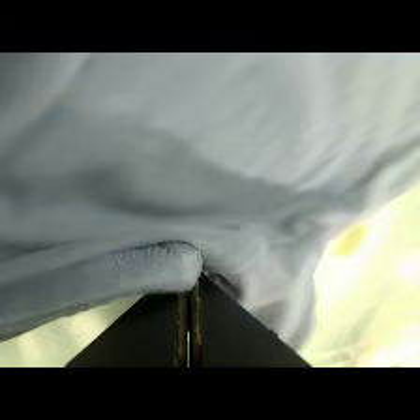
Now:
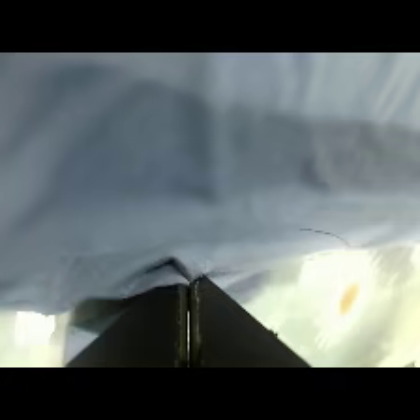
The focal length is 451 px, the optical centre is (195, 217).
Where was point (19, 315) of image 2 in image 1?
out of view
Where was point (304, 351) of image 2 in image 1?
[257, 310]
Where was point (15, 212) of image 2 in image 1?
out of view
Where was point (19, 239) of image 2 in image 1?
out of view
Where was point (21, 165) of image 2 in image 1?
out of view
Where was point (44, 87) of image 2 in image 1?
out of view
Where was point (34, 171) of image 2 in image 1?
out of view
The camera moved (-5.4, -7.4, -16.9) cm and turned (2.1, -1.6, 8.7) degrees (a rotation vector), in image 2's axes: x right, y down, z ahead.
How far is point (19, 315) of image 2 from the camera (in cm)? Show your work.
In image 1: out of view, so can't triangulate
Depth by eye ~ 22.7 cm
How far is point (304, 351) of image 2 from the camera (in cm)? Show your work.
In image 1: (257, 310)
Lens distortion: small
With the camera's turn undone = (257, 310) rotated by (-2.1, 1.6, -8.7) degrees = (285, 316)
Shift in y = 316 - 351 = -35 px
Pixels from centre = 316 - 217 = 99 px
Depth = (focal length * move down - pixels from centre * move ahead) / shift = (451 * (-7.4) - 99 * (-16.9)) / (-35) = (-3337.4 - (-1673.1)) / (-35) = -1664.3 / (-35) = 47.6 cm
